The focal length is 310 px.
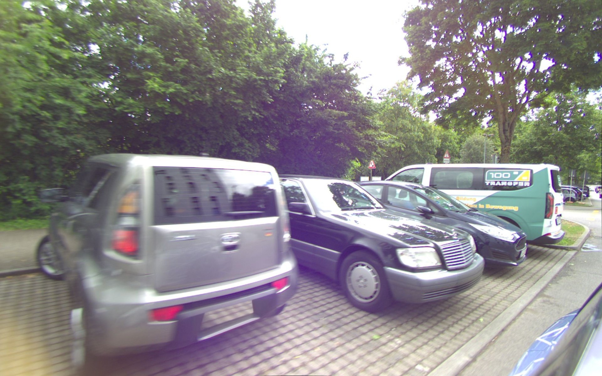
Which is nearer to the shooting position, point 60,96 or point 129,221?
point 129,221

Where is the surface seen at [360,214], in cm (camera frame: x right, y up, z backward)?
(87, -40, -429)

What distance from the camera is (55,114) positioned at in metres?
7.47

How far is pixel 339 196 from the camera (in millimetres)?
5986

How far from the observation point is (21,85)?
284 inches

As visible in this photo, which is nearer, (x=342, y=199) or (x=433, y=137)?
(x=342, y=199)

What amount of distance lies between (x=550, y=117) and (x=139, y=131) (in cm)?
3476

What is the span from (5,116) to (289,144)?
8.48 metres

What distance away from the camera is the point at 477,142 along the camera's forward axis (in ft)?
140

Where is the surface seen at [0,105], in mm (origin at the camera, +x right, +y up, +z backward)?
(-5891, 1517, -6189)

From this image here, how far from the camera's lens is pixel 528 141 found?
27.4 meters

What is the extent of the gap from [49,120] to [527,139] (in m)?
33.2

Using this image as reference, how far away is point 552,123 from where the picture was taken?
27411mm

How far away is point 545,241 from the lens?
20.9 feet

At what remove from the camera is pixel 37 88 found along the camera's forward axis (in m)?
7.63

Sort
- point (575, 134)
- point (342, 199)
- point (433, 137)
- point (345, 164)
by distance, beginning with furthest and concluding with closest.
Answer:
point (433, 137) → point (575, 134) → point (345, 164) → point (342, 199)

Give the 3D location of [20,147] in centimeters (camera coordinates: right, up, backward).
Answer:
(-643, 83, -725)

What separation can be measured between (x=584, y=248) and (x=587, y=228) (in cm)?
390

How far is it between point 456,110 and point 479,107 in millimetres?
1108

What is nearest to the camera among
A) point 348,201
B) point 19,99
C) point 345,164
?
point 348,201

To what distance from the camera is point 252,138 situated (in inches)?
463

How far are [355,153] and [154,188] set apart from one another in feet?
40.9
